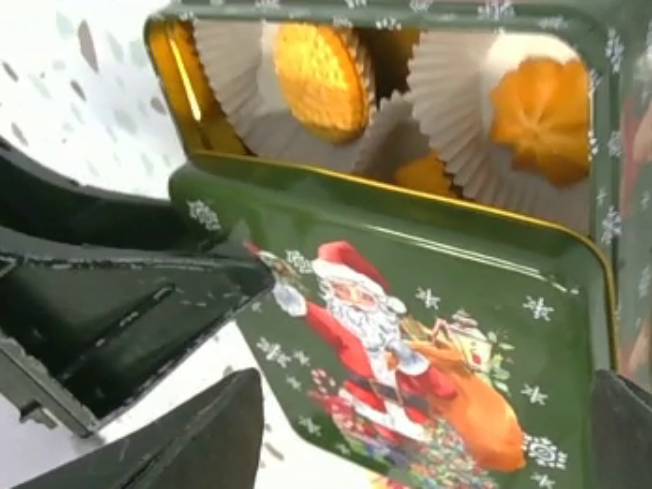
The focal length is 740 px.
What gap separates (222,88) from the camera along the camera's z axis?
28.8 centimetres

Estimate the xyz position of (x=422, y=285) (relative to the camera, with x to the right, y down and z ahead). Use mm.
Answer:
(30, 13, 227)

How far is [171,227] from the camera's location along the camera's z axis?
329 millimetres

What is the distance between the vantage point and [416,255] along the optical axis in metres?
0.22

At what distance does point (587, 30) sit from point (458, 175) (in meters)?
0.08

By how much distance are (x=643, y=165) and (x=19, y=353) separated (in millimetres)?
205

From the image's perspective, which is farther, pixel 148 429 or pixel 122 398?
pixel 122 398

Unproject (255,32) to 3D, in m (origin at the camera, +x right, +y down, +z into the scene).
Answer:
(-0.025, -0.077, 0.281)

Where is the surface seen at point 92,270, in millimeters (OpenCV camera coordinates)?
(-78, 9, 263)

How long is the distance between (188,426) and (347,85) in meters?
0.17

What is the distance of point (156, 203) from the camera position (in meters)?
0.33

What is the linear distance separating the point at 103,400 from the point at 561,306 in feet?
0.54

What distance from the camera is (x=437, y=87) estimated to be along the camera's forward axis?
23.3 centimetres

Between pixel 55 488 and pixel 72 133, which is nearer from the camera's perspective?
pixel 55 488

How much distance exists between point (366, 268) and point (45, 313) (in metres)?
0.11

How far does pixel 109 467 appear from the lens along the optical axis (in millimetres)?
97

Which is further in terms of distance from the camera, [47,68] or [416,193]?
[47,68]

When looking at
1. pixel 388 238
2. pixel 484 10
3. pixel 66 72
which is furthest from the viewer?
pixel 66 72

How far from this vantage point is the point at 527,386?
0.22m

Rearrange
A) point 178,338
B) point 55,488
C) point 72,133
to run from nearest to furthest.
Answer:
point 55,488
point 178,338
point 72,133

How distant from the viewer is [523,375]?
0.727 feet

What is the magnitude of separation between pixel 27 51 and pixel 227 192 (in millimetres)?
240

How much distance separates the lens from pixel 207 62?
0.928 ft
